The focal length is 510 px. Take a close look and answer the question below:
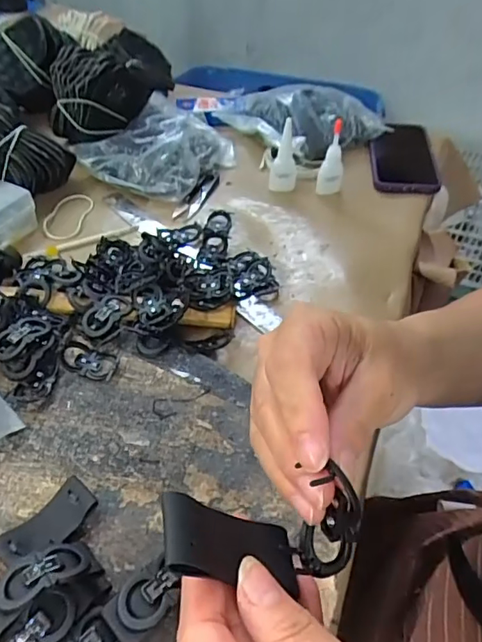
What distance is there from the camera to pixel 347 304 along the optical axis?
0.482m

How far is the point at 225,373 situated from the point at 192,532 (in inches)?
8.95

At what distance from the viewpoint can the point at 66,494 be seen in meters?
0.315

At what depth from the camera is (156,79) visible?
616 millimetres

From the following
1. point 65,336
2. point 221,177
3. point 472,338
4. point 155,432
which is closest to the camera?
point 472,338

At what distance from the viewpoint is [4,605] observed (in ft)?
0.825

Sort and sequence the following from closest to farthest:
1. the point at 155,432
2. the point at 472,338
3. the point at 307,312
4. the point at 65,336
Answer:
the point at 307,312 → the point at 472,338 → the point at 155,432 → the point at 65,336

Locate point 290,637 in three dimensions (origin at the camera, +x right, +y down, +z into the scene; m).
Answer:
(0.015, 0.097, 0.157)

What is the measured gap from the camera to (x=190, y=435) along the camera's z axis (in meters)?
0.362

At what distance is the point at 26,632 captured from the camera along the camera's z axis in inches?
10.00

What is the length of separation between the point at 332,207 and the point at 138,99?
26.2cm

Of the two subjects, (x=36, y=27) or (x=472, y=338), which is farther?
(x=36, y=27)

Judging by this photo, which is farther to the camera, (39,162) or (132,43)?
(132,43)

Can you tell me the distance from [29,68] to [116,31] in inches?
4.38

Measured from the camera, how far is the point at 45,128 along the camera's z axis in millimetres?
648

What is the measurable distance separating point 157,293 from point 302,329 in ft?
0.814

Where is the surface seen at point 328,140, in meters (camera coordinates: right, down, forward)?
(0.106, -0.220, 0.620)

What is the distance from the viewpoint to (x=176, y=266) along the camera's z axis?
48.3 centimetres

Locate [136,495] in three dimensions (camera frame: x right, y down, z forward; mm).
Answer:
(-67, 113, 330)

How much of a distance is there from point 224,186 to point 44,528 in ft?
1.367

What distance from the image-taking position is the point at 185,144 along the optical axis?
583 millimetres

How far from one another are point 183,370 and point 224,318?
2.53 inches

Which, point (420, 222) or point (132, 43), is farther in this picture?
point (132, 43)
